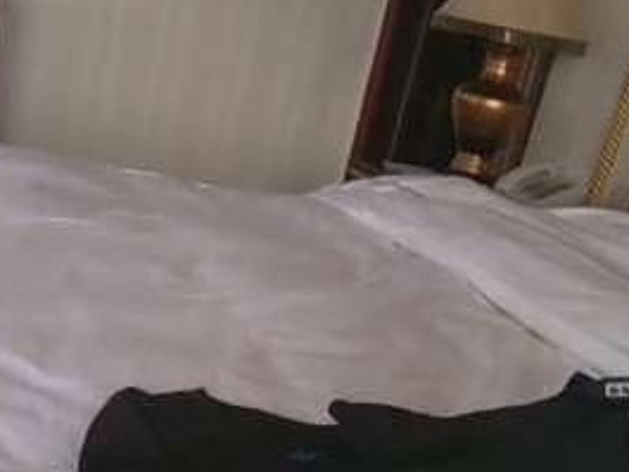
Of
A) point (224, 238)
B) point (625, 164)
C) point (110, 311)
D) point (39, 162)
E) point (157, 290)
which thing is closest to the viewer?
point (110, 311)

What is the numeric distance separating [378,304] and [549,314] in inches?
9.58

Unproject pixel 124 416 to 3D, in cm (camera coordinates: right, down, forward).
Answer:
(-13.6, 12.9, 65.2)

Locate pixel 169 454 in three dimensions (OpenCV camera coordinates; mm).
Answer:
(-102, 154, 644)

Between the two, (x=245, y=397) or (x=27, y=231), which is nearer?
(x=245, y=397)

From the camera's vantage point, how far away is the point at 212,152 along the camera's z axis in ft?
12.76

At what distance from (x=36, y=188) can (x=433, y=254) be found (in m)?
0.63

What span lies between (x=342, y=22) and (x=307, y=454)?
3.40 m

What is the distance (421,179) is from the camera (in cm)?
205.3

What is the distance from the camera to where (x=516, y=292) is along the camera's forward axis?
4.377ft

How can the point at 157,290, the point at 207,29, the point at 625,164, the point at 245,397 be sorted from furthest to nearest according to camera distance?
1. the point at 207,29
2. the point at 625,164
3. the point at 157,290
4. the point at 245,397

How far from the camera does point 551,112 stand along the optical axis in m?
2.93

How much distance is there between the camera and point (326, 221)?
1696mm

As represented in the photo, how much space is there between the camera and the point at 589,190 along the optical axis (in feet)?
8.89

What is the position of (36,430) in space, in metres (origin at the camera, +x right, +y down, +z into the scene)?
(-0.201, 0.141, 0.653)

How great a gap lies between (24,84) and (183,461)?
3.14 metres

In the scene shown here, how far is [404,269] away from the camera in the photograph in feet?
4.61

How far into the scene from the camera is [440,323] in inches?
47.12

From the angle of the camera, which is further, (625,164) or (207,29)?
(207,29)

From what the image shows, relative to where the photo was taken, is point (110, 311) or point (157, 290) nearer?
point (110, 311)

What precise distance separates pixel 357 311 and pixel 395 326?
4.8cm

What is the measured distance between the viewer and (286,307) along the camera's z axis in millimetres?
1068

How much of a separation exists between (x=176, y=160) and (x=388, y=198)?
2143 mm
